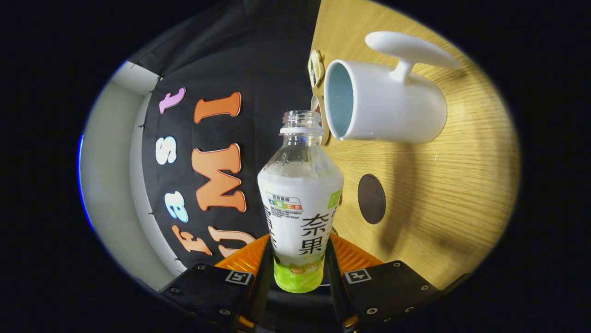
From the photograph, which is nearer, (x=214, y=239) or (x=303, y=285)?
(x=303, y=285)

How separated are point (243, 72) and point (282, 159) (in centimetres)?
76.0

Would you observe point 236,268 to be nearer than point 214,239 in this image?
Yes

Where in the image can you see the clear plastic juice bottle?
(300, 204)

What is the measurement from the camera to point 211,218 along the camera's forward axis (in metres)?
0.623

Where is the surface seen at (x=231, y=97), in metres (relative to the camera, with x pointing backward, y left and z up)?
(-0.558, 0.314, 0.389)

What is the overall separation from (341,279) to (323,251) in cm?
4.7

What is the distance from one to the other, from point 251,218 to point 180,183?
43.3 cm

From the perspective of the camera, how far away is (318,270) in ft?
0.381

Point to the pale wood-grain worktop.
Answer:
(461, 194)

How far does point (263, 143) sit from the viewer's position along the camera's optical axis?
1.954 feet

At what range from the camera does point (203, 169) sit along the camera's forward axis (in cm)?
58.6

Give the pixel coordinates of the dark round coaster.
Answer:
(371,198)

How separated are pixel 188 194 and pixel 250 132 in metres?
0.476

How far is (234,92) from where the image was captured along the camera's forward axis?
0.555 metres

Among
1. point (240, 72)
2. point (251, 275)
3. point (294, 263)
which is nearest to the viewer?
point (251, 275)

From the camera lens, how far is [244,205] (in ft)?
2.039

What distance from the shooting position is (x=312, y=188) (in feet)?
0.261

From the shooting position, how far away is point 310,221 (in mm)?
88

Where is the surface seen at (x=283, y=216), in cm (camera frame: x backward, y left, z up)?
(-8.8, 1.0, -3.0)

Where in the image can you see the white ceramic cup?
(392, 108)
